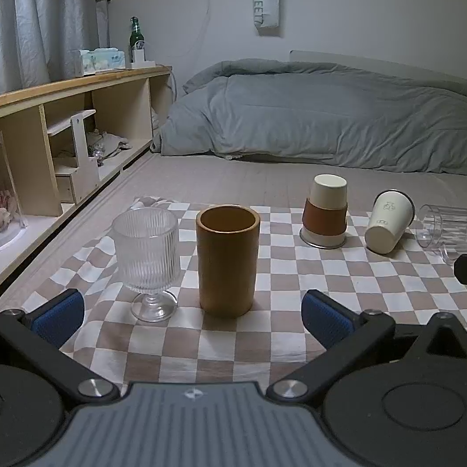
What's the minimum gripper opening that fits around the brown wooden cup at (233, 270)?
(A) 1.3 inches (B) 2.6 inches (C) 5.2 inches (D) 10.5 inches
B
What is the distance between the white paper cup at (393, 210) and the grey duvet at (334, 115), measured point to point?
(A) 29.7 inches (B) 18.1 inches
A
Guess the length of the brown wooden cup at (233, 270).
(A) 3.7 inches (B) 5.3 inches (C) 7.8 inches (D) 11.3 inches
B
